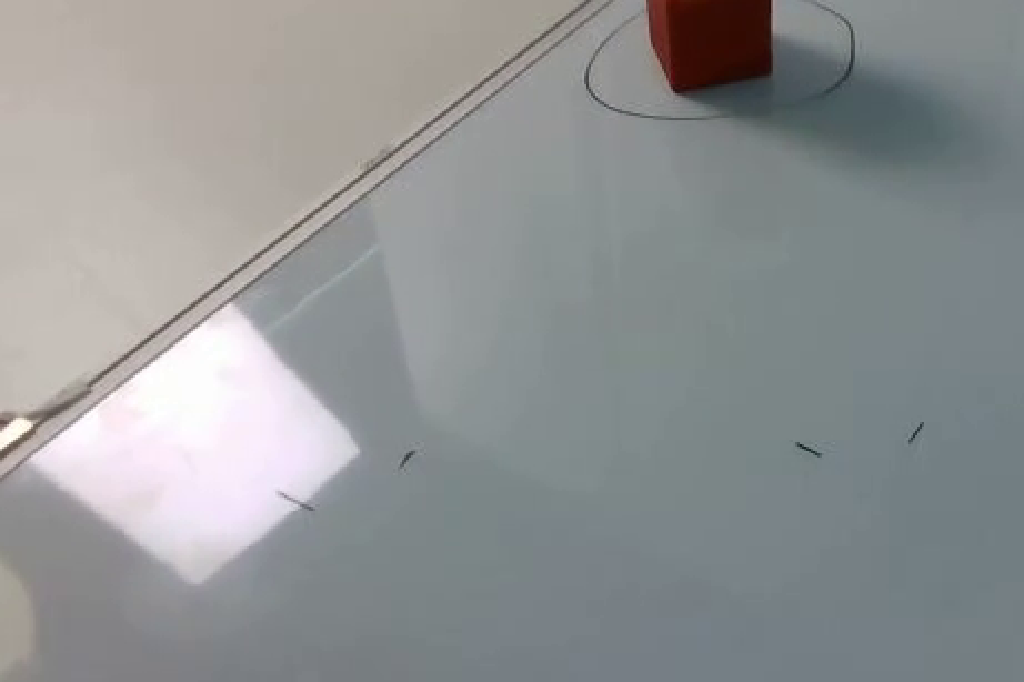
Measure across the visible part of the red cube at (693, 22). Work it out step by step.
True size: about 5.9 cm
Opposite edges: (649, 22), (771, 22)
Apparent size = 771 - 649 = 122 px
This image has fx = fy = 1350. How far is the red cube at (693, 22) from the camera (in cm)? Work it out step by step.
Depth = focal length * true size / apparent size = 1350 * 5.9 / 122 = 65.3 cm
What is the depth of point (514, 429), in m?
0.515
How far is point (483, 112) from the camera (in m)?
0.658
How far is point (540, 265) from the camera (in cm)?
57.8
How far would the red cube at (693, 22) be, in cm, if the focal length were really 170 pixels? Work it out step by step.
Depth = focal length * true size / apparent size = 170 * 5.9 / 122 = 8.2 cm
